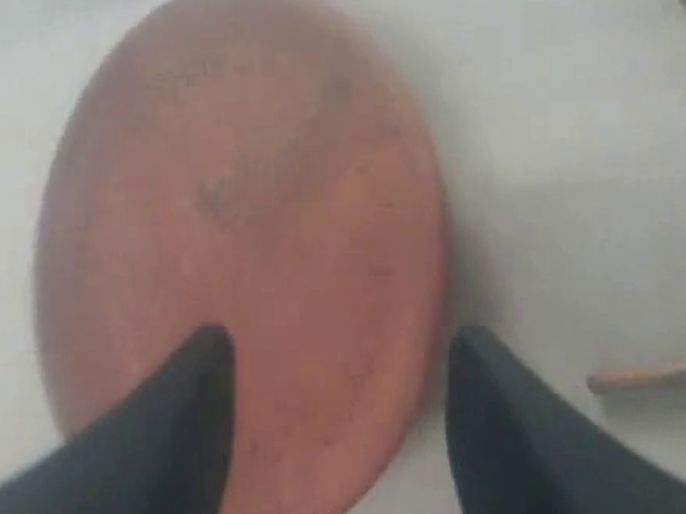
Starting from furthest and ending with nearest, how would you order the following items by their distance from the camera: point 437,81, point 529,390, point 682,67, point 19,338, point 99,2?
point 19,338
point 99,2
point 437,81
point 682,67
point 529,390

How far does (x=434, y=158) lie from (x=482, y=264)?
31mm

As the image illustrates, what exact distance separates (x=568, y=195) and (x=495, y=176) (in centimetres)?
1.8

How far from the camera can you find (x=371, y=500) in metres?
0.207

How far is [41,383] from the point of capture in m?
0.300

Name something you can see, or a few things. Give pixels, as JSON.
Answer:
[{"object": "small brown plate", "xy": [242, 211]}]

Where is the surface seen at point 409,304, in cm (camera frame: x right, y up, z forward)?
(1.4, -1.0, 16.5)

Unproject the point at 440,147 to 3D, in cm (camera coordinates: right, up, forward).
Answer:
(2.4, 2.7, 18.7)

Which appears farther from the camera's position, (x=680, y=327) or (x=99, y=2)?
(x=99, y=2)

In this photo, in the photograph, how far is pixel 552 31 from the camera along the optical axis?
0.553ft

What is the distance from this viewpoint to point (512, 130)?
0.579 ft

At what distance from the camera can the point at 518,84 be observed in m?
0.174

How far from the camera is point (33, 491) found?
0.235 ft

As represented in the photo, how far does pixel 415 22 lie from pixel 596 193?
0.062 metres

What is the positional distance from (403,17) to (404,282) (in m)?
0.071

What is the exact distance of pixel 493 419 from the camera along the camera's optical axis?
0.312 feet

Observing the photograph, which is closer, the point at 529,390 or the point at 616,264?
the point at 529,390

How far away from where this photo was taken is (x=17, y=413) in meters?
0.310
